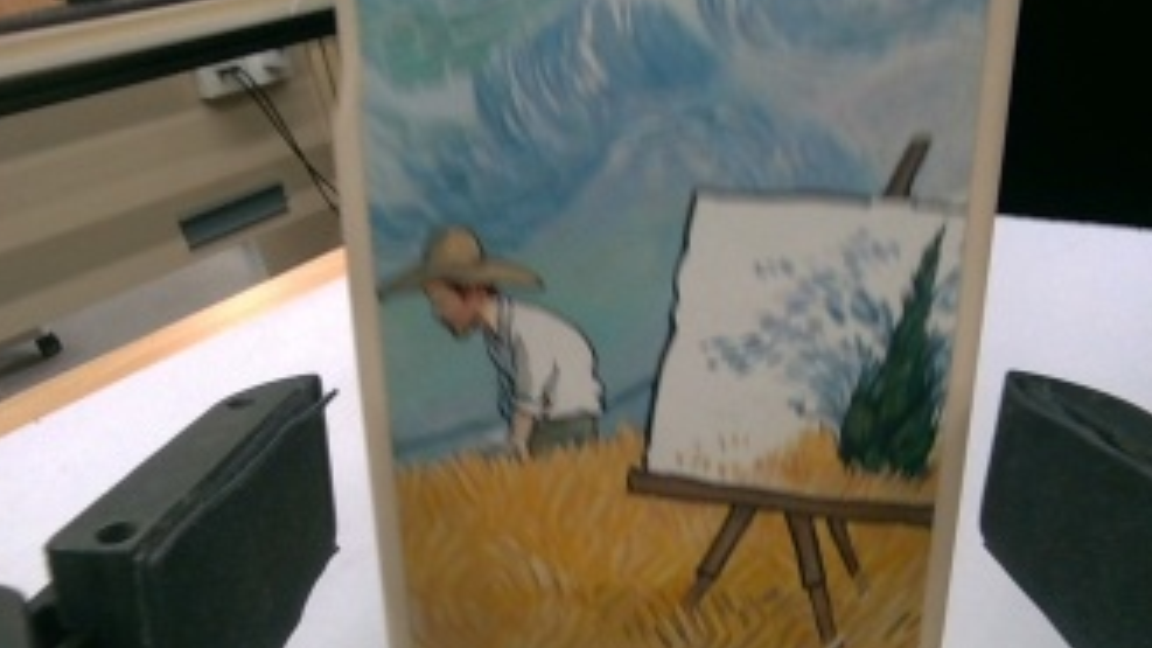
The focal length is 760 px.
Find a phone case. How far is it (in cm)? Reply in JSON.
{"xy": [670, 131], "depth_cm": 7.4}
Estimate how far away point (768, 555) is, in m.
0.087
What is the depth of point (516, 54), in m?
0.072
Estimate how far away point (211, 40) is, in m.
1.048
